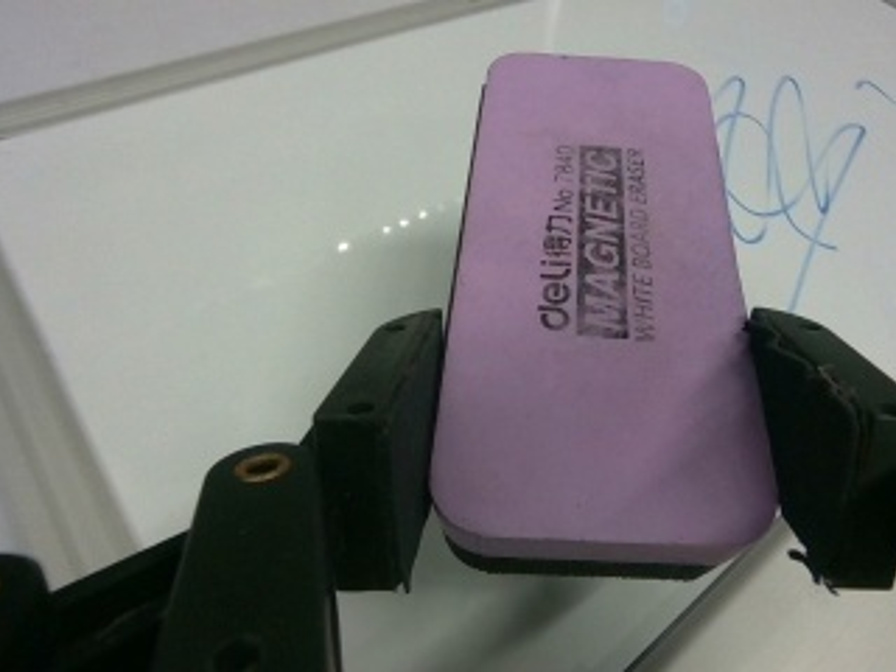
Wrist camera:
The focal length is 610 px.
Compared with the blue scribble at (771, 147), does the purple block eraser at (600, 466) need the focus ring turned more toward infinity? No.
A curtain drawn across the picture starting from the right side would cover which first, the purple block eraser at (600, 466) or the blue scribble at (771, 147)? The blue scribble.
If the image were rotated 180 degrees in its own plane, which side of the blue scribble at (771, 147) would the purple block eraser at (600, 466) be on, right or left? Right.
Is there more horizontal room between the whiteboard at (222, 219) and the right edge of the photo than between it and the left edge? Yes.
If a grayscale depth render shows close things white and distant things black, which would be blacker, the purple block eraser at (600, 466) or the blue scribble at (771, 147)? The blue scribble.
